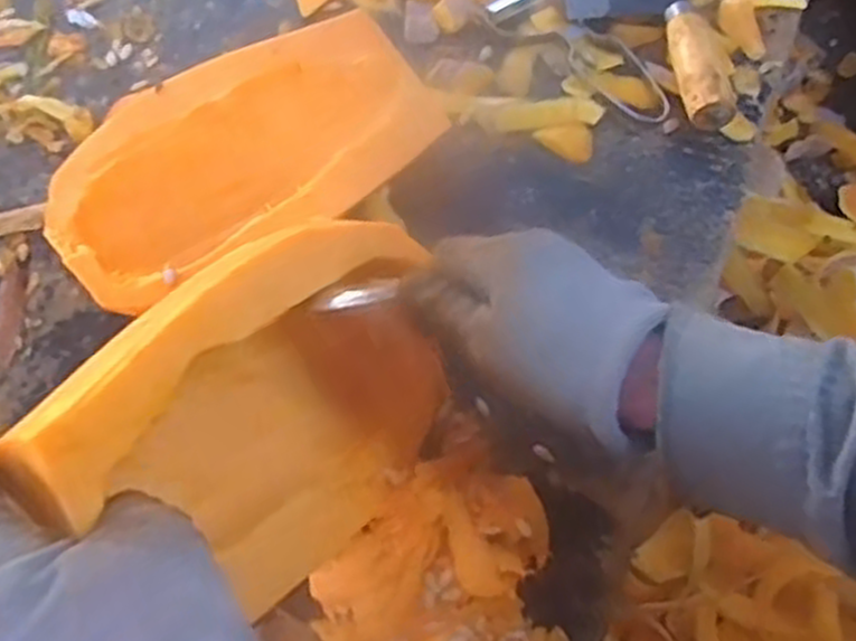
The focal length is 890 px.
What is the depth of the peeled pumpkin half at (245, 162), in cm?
53.9
